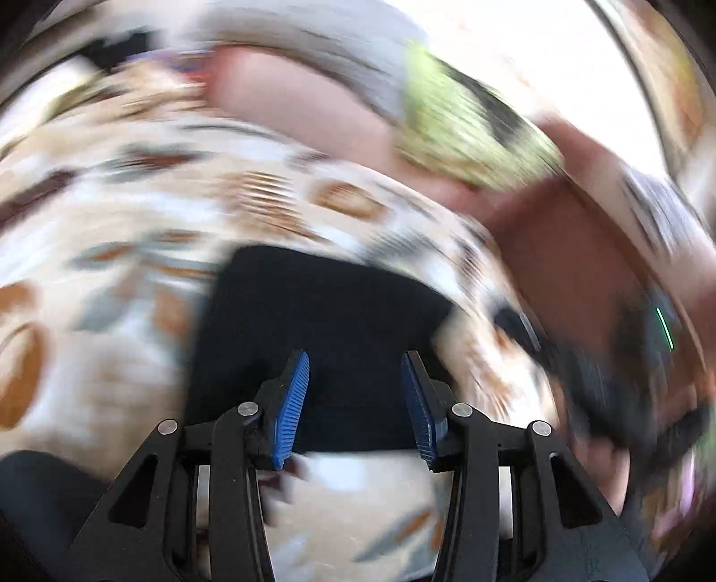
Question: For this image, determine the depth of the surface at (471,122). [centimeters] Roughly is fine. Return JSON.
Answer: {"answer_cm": 50}

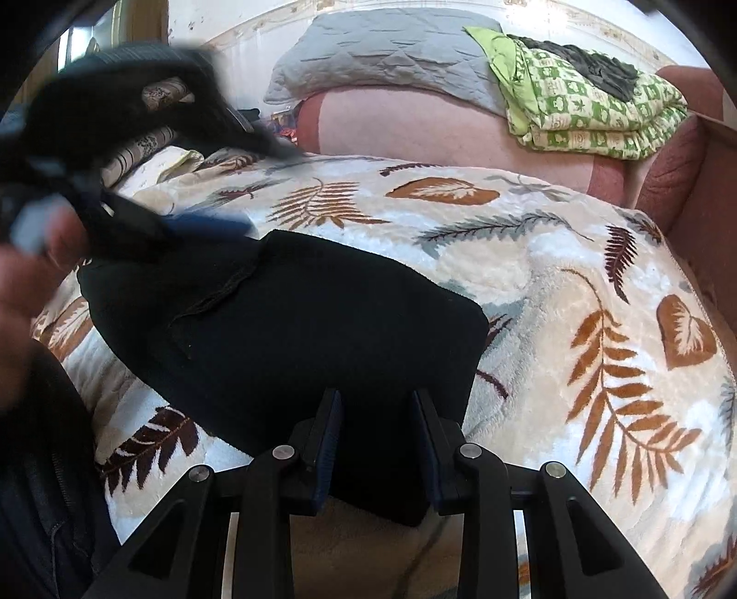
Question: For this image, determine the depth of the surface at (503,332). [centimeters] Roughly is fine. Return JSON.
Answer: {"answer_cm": 17}

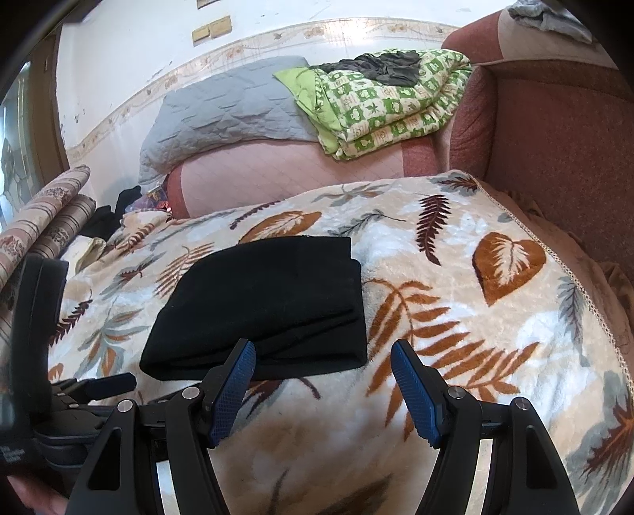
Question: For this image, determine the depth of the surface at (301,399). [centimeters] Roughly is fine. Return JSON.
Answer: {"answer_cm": 16}

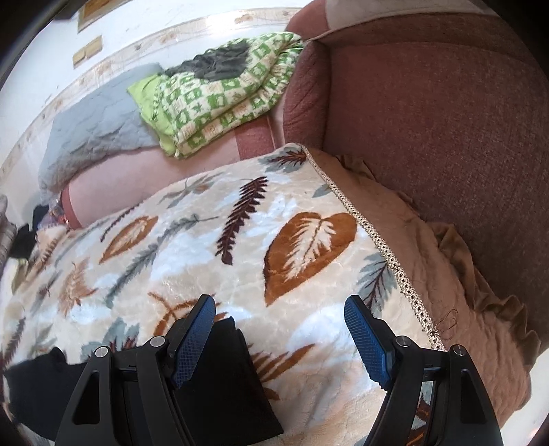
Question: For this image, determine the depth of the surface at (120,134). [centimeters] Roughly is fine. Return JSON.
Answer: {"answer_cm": 42}

